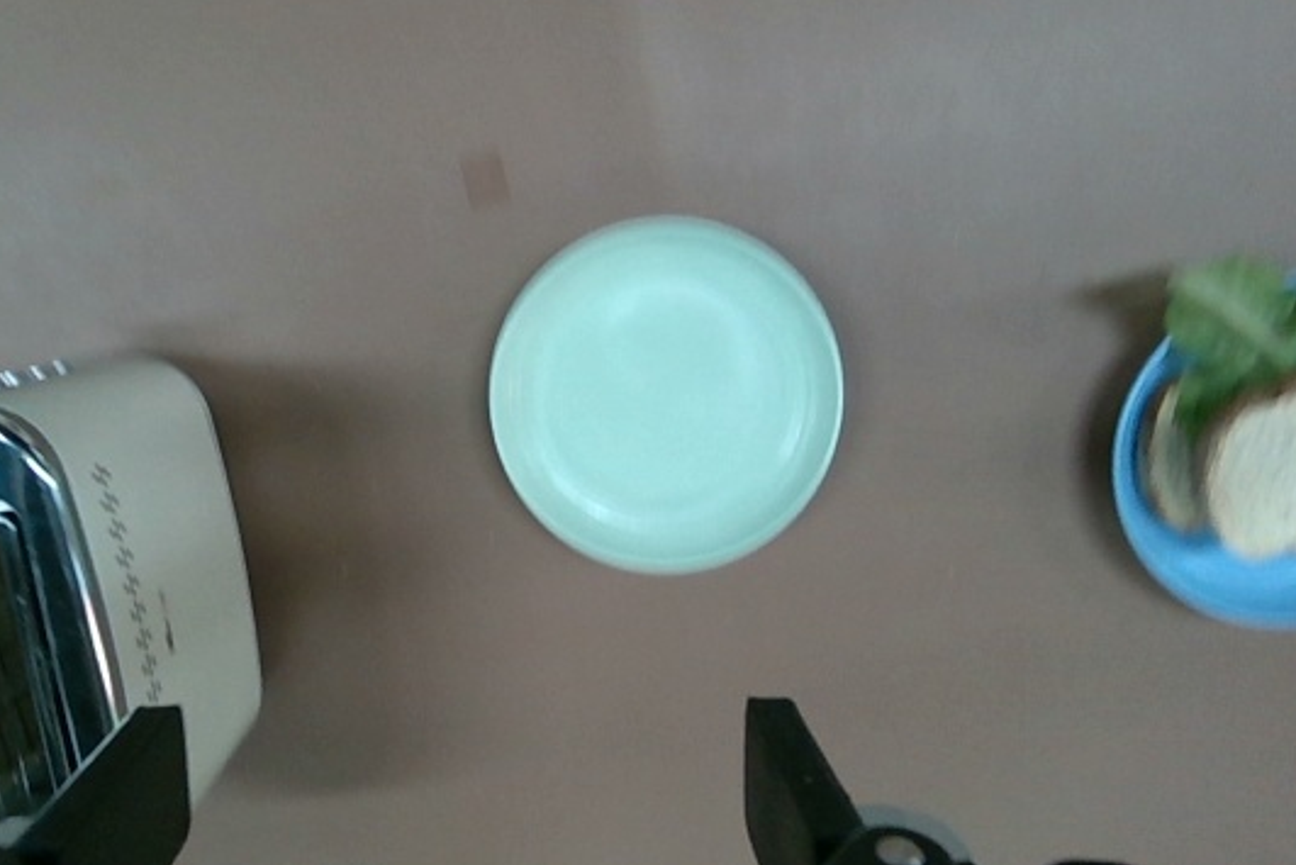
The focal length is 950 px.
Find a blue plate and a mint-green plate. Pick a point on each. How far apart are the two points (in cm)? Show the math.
Blue plate: pixel (1204, 564), depth ≈ 54.6 cm
Mint-green plate: pixel (668, 391), depth ≈ 55.0 cm
Offset in the image plane ≈ 32.9 cm
Depth offset = 55.0 − 54.6 = 0.4 cm
Distance = √(offset in the image plane² + depth offset²) = √(32.9² + 0.4²) = 32.9 cm
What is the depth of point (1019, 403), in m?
0.549
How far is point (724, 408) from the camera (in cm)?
54.9
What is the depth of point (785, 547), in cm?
56.6
